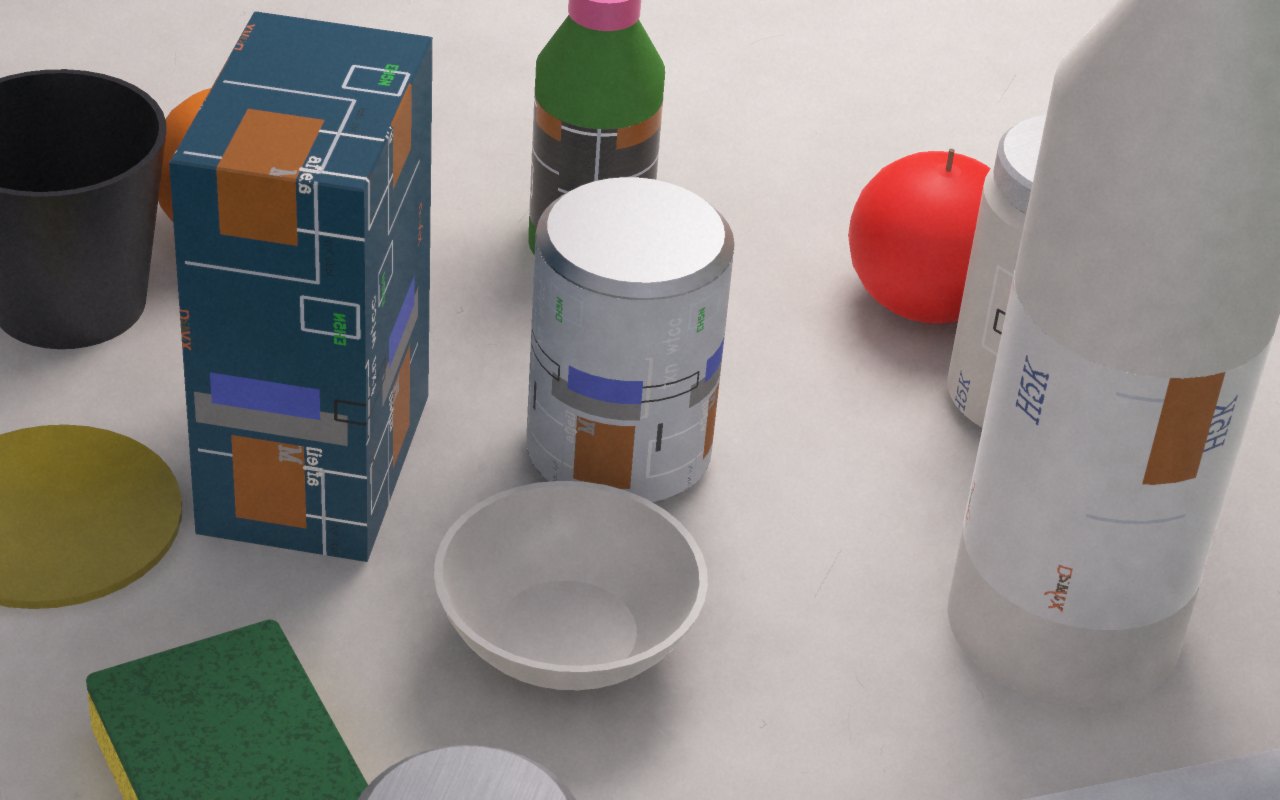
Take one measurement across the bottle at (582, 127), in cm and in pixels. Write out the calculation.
Physical size ≈ 5.3 cm
Endpoints: (533, 125), (660, 131)
Size in the image = sqrt((660 - 533)^2 + (131 - 125)^2) = 127 px
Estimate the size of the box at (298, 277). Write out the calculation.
Physical size ≈ 19.7 cm
Endpoints: (295, 549), (302, 18)
Size in the image = sqrt((302 - 295)^2 + (549 - 18)^2) = 531 px
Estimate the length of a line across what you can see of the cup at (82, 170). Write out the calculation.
Physical size ≈ 11.4 cm
Endpoints: (82, 70), (82, 347)
Size in the image = 347 - 70 = 277 px
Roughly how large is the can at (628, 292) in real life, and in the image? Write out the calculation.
Physical size ≈ 11.8 cm
Endpoints: (608, 485), (641, 178)
Size in the image = sqrt((641 - 608)^2 + (485 - 178)^2) = 309 px
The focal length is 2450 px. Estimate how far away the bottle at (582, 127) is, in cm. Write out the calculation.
Distance = focal length * physical size / size in the image = 2450 * 5.3 / 127 = 102.2 cm
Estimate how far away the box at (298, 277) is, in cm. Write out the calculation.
Distance = focal length * physical size / size in the image = 2450 * 19.7 / 531 = 90.9 cm
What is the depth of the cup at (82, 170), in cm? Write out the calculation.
Distance = focal length * physical size / size in the image = 2450 * 11.4 / 277 = 100.8 cm
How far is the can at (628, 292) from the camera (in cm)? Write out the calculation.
Distance = focal length * physical size / size in the image = 2450 * 11.8 / 309 = 93.6 cm
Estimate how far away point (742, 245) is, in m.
1.092
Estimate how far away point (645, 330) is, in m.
0.893
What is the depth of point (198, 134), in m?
0.830
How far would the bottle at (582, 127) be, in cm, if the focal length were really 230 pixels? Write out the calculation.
Distance = focal length * physical size / size in the image = 230 * 5.3 / 127 = 9.6 cm
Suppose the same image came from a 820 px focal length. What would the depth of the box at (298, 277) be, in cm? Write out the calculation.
Distance = focal length * physical size / size in the image = 820 * 19.7 / 531 = 30.4 cm
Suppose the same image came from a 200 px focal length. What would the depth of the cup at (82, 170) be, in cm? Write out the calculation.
Distance = focal length * physical size / size in the image = 200 * 11.4 / 277 = 8.2 cm
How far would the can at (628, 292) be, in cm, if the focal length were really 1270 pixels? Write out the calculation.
Distance = focal length * physical size / size in the image = 1270 * 11.8 / 309 = 48.5 cm
